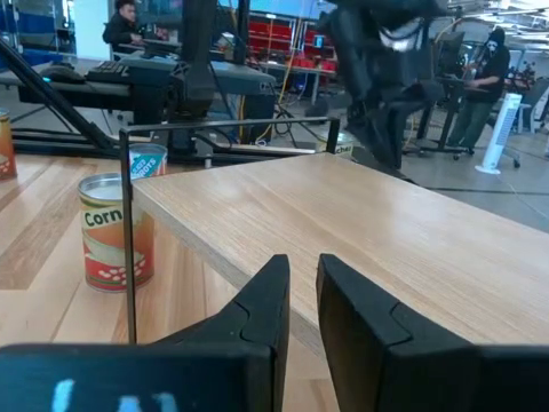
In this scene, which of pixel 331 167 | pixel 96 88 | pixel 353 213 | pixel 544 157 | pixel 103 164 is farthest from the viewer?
pixel 544 157

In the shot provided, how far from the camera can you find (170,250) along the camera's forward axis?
43.8cm

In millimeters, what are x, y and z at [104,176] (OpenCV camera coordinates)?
(-161, -28, 348)

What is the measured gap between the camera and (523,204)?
390.4 centimetres

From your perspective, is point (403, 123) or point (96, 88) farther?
point (96, 88)

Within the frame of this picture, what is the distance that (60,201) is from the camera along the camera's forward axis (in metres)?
0.517

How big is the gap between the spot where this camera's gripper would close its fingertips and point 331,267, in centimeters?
1.7

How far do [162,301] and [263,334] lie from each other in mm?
316

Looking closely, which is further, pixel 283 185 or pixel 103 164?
pixel 103 164

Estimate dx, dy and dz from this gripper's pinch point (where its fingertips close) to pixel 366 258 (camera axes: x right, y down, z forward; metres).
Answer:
(0.034, 0.004, 0.062)

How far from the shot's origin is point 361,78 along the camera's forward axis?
443mm

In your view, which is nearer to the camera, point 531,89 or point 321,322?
point 321,322

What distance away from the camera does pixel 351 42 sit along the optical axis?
44.3 centimetres

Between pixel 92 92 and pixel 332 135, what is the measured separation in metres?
1.000

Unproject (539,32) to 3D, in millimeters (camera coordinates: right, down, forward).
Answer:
(3396, -2225, 4808)

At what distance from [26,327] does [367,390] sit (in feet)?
1.069

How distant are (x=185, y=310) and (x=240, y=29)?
1521 millimetres

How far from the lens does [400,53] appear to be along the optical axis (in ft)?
1.369

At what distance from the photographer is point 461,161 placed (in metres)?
5.277

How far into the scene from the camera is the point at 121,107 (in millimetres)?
1147

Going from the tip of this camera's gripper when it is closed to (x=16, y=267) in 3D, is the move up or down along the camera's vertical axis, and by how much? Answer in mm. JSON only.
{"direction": "down", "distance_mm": 43}

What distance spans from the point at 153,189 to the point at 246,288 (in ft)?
0.522

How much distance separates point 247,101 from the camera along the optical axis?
132.3 cm

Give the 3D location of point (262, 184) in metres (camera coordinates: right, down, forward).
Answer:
(-0.008, -0.014, 0.245)

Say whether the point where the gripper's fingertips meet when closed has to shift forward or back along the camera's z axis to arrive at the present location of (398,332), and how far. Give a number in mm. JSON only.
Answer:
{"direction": "back", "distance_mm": 47}

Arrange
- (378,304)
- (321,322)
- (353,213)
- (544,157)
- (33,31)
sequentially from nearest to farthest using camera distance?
(378,304)
(321,322)
(353,213)
(33,31)
(544,157)

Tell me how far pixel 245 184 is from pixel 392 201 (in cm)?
9.9
